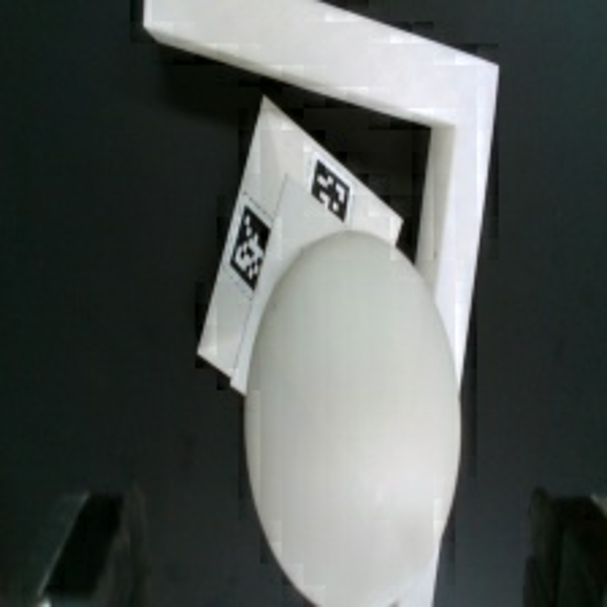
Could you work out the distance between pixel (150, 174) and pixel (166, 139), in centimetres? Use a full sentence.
A string stretched from pixel (150, 174) to pixel (166, 139) would measure 1.4cm.
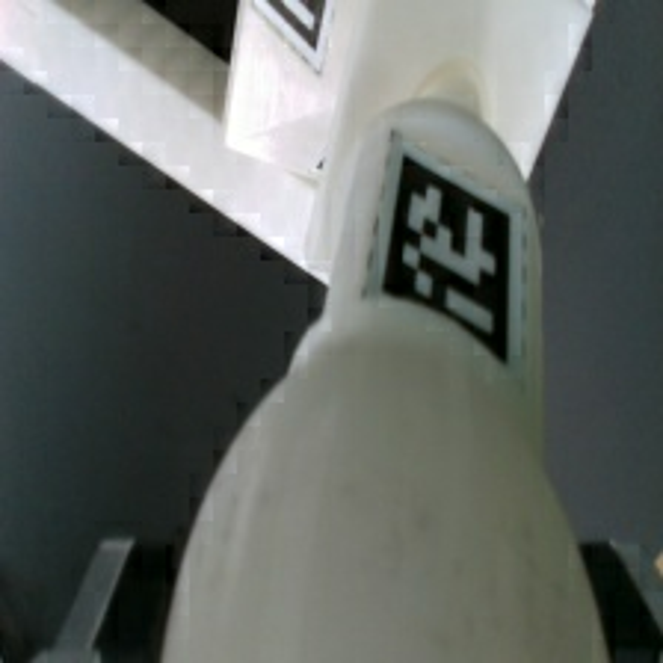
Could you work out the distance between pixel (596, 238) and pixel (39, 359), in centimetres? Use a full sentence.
A string stretched from pixel (596, 238) to pixel (39, 359) would measure 28.5cm.
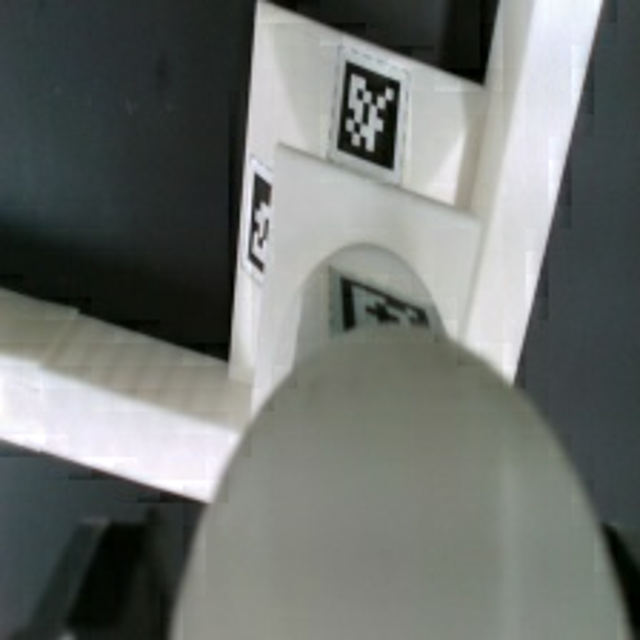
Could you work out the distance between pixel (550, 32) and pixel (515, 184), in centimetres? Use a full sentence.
A string stretched from pixel (550, 32) to pixel (515, 184) would measure 2.8cm.
